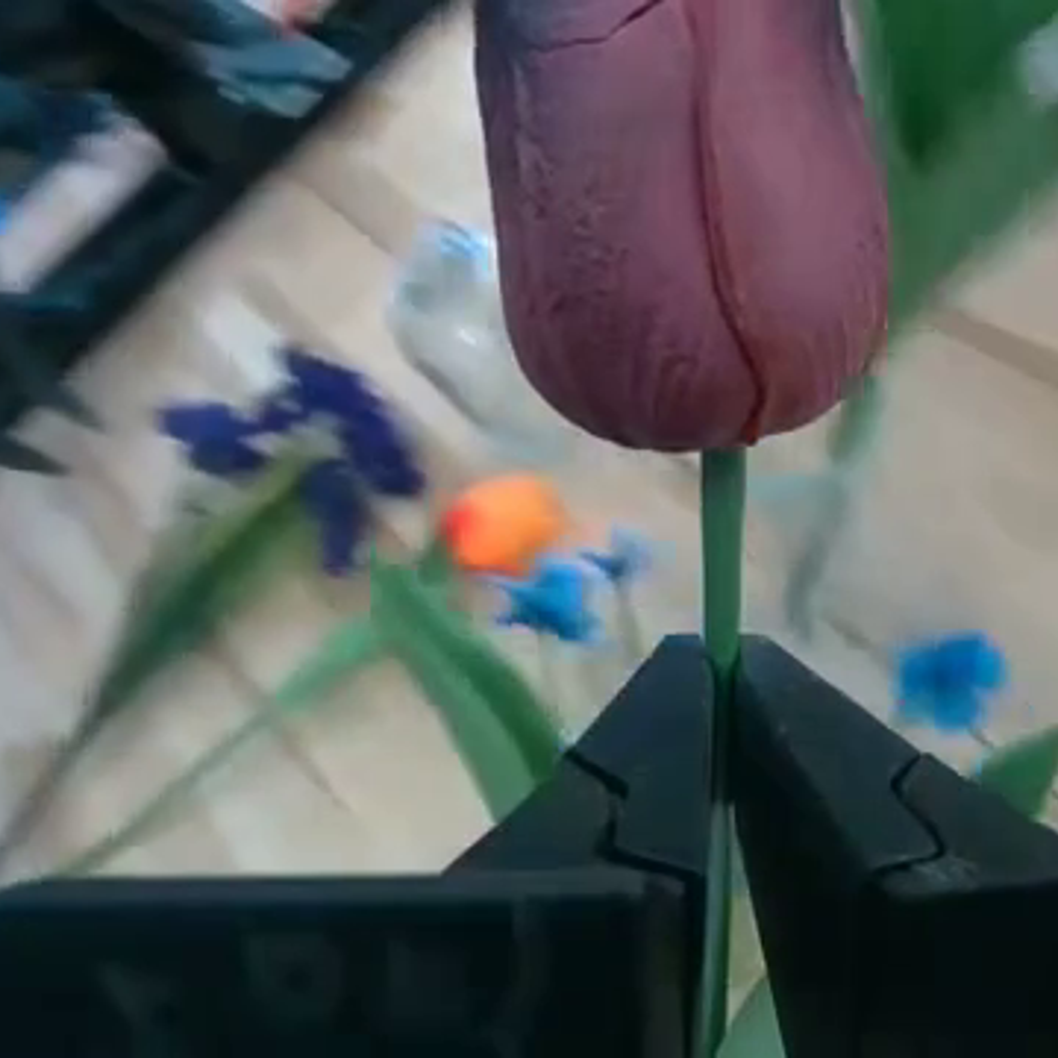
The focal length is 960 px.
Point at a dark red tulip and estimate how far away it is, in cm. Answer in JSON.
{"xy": [683, 218], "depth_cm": 8.4}
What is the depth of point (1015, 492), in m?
0.336
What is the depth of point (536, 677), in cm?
36.8
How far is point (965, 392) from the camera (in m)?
0.359
